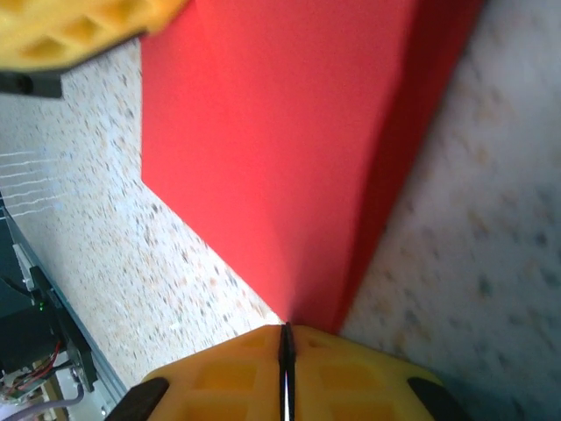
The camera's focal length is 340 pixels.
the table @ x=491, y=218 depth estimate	2.0 inches
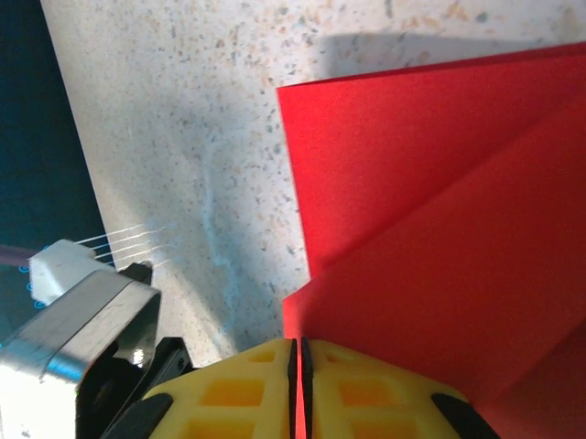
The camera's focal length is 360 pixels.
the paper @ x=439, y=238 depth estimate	2.5 inches
